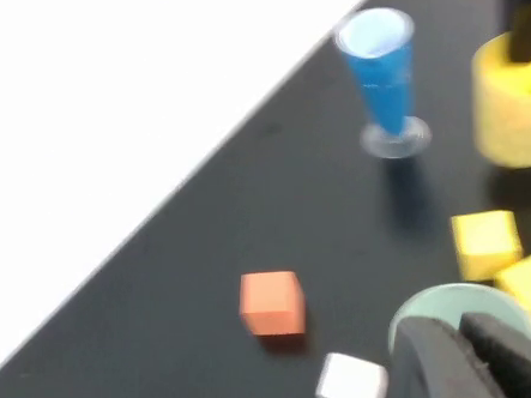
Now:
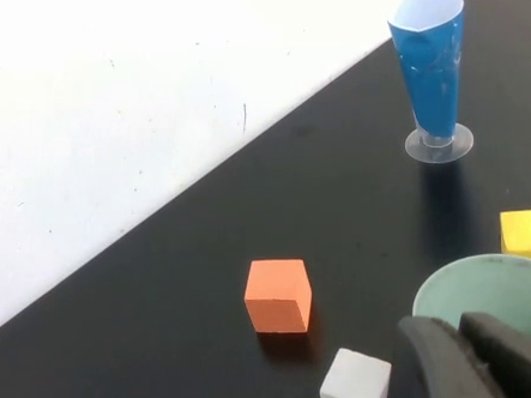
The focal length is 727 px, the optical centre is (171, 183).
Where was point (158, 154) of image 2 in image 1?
[145, 172]
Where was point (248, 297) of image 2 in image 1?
[245, 311]
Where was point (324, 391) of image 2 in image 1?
[321, 393]
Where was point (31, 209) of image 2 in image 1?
[39, 245]
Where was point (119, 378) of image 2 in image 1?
[141, 389]
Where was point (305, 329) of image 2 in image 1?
[300, 330]
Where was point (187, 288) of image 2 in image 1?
[188, 298]
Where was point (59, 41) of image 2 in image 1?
[48, 97]
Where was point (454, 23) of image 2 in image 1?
[403, 48]
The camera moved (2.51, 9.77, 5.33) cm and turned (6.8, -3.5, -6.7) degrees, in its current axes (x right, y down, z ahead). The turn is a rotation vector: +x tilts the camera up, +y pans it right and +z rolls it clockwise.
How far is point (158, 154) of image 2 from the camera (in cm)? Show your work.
In image 1: (145, 172)
Lens distortion: small
Without the rotation = (145, 172) rotated by (-6.8, 3.5, 6.7) degrees = (186, 258)
Shift in y = 258 − 154 = 104 px
Pixels from centre = 258 − 183 = 75 px
Depth = (focal length × move down − pixels from centre × move ahead) / shift = (727 × 9.77 − 75 × 5.33) / 104 = (7102.79 − 399.75) / 104 = 6703.04 / 104 = 64.5 cm
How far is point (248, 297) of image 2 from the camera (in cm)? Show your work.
In image 1: (245, 311)
Lens distortion: small
Without the rotation = (245, 311) rotated by (-6.8, 3.5, 6.7) degrees = (272, 414)
Shift in y = 414 − 297 = 117 px
Pixels from centre = 414 − 183 = 231 px
Depth = (focal length × move down − pixels from centre × move ahead) / shift = (727 × 9.77 − 231 × 5.33) / 117 = (7102.79 − 1231.23) / 117 = 5871.56 / 117 = 50.2 cm
